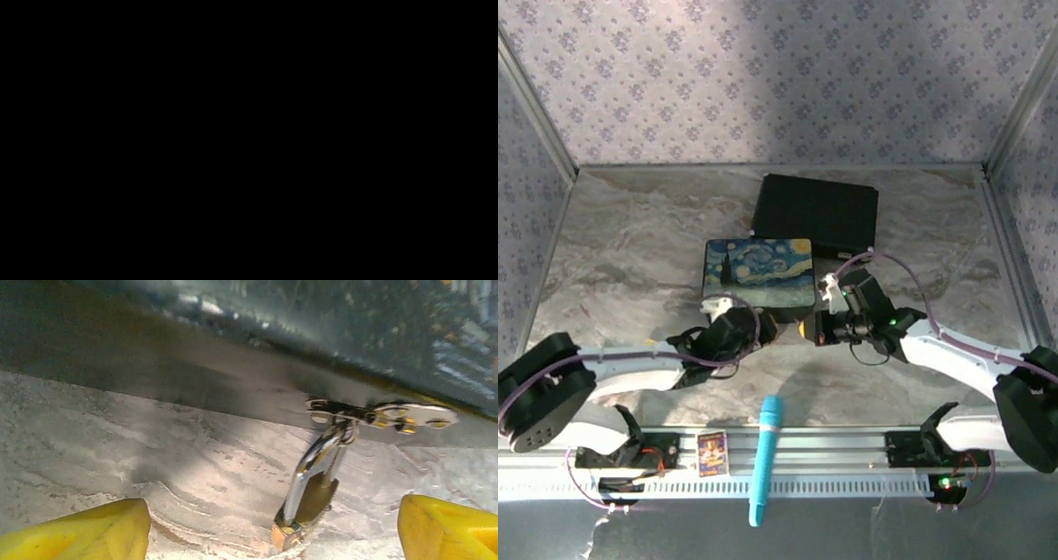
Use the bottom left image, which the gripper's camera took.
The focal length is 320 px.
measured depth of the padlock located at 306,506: 11.7 cm
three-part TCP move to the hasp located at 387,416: 2.4 cm right, then 3.7 cm up, then 0.8 cm back
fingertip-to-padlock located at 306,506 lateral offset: 1.3 cm right
